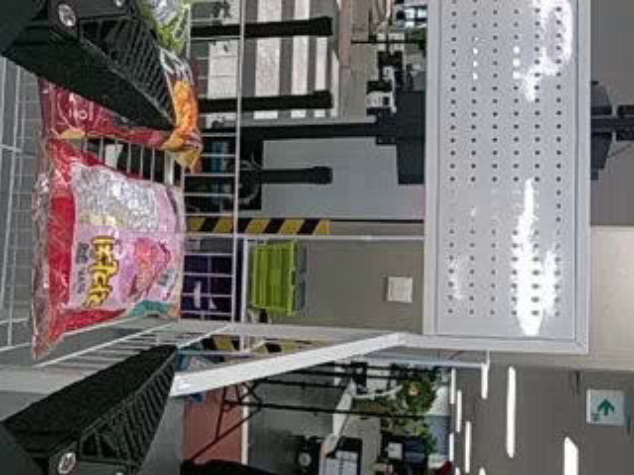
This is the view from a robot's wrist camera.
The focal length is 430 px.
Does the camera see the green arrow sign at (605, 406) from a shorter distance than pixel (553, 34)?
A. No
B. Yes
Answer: A. No
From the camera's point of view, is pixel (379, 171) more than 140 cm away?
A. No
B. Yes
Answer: B. Yes
